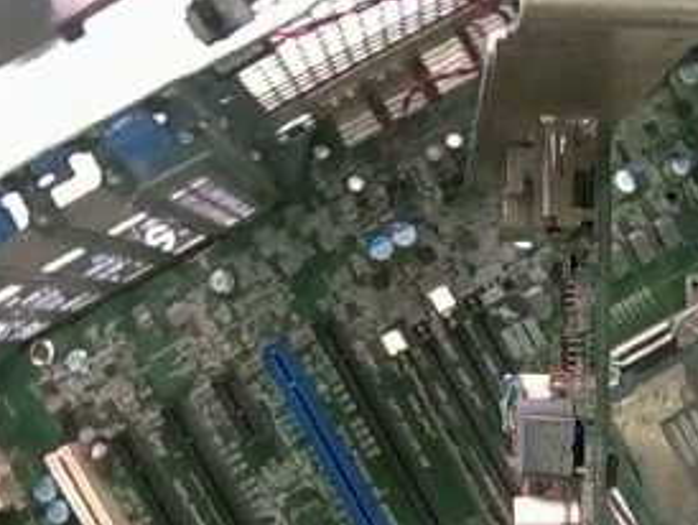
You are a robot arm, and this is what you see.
- Work out how far the surface at column 243, row 268 is from the surface at column 419, row 261. Give it in cm. Leave out the unit.
= 6.2
- Which of the two, the surface at column 100, row 251 or the surface at column 243, row 268, is further from the camera?
= surface at column 243, row 268
- Could you estimate how far the surface at column 419, row 261 is from the camera in cm? Leave out the unit.
= 36.0
- How far are the surface at column 100, row 251 and the surface at column 77, row 363 from each other in cm? Leave out the unit.
= 7.9
- What's the z-distance of the surface at column 490, row 332 from the camera in cm? Leave out the unit.
= 35.1
- Compute the depth of the surface at column 77, row 363 in camera coordinates. Give it in cm. Leave out the unit.
= 36.8
- How much distance separates the camera from the surface at column 141, row 276 in cm? Leave out the unit.
= 36.2
